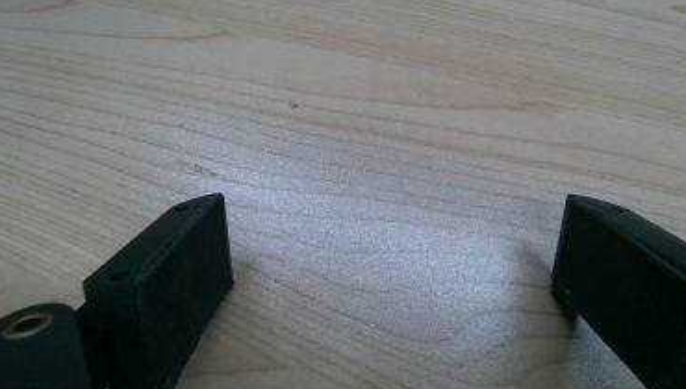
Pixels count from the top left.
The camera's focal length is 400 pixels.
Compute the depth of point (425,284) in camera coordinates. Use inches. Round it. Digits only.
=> 4
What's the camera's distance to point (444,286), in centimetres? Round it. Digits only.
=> 10
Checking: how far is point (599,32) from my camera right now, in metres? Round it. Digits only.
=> 0.14
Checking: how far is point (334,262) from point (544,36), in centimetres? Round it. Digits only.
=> 11
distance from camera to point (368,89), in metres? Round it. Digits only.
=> 0.13
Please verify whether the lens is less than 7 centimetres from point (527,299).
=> No
